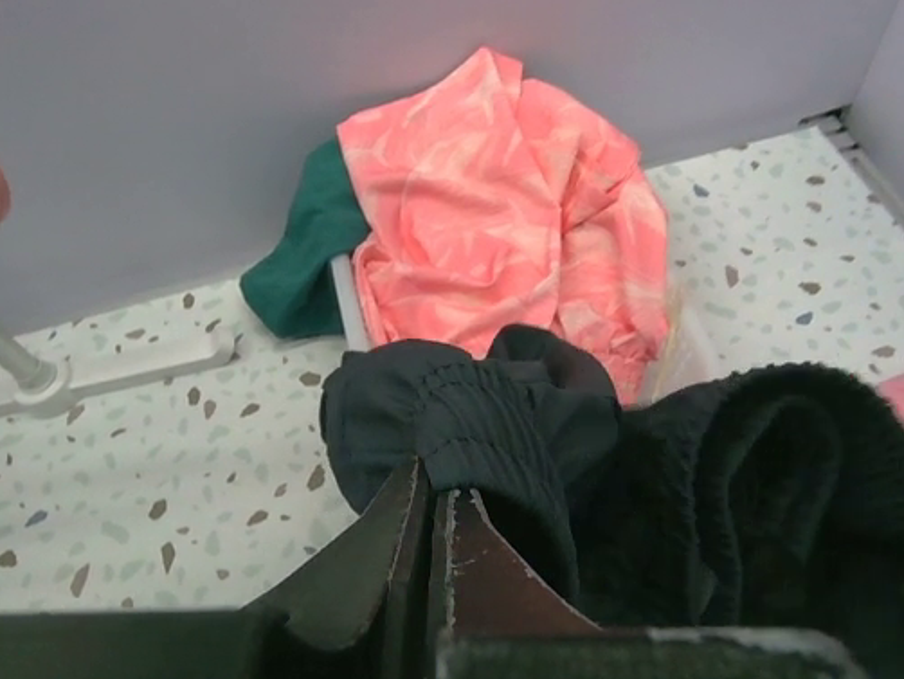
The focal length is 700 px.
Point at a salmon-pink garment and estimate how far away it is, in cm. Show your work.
Location: (510, 208)
Opposite edges: (352, 178), (665, 249)
Size in the image = sqrt((665 - 352)^2 + (249 - 178)^2) = 321 px
Actual size ≈ 28.0 cm
Distance = focal length * actual size / size in the image = 700 * 28.0 / 321 = 61.1 cm
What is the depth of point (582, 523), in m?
0.227
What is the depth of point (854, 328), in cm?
64.7
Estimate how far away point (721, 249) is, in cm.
70.9
